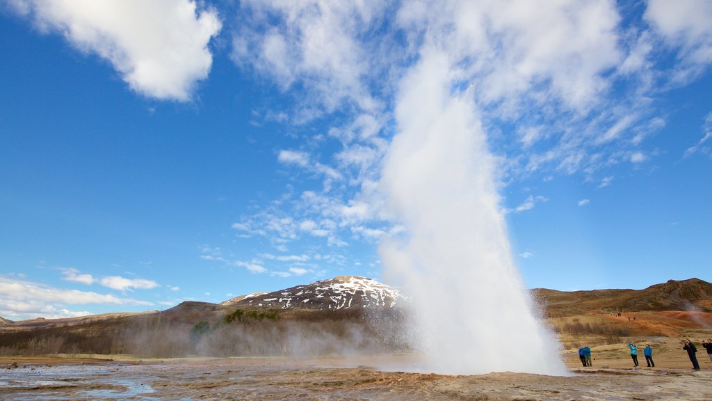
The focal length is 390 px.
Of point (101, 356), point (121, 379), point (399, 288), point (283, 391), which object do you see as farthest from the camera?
point (101, 356)

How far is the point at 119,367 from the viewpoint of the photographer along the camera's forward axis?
43.0 m

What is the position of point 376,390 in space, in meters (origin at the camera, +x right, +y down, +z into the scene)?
(0.83, 7.66, 15.62)

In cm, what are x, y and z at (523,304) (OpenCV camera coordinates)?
(957, 595, 2219)

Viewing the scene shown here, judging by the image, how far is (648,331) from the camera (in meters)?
64.8

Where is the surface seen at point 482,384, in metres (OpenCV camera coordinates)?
(4.90, 7.10, 14.97)

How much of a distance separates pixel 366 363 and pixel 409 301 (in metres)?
16.5

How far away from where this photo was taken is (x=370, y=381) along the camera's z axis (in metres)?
19.0

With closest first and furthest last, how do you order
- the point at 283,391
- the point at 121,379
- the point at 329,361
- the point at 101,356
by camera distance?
the point at 283,391 → the point at 121,379 → the point at 329,361 → the point at 101,356

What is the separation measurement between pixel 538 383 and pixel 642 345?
39.4 meters

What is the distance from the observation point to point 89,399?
46.8ft

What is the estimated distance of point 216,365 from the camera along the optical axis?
43.6 m

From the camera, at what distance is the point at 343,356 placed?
65.9m

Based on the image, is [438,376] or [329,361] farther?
[329,361]

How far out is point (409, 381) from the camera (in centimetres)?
1780

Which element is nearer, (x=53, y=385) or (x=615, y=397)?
(x=615, y=397)

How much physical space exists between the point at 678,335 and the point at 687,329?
11.1 meters

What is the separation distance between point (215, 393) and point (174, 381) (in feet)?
26.8

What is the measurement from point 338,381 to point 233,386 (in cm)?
503

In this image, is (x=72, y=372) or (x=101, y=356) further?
(x=101, y=356)

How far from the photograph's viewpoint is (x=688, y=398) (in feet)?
38.4

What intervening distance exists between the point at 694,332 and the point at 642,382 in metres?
60.8

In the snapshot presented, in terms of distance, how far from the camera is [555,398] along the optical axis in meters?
11.9
